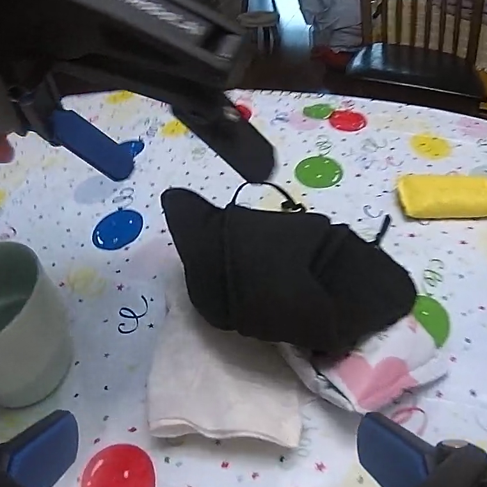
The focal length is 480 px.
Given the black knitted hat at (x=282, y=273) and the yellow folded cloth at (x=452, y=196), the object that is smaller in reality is the yellow folded cloth.
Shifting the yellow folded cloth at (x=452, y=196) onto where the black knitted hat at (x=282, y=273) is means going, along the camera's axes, 14.7cm left, 6.8cm down and 9.2cm back.
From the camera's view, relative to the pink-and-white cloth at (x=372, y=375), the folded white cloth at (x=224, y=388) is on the left.
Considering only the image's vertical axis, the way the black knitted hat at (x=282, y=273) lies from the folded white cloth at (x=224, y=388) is up.
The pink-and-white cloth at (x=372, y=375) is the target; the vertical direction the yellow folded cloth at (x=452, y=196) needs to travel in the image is down.
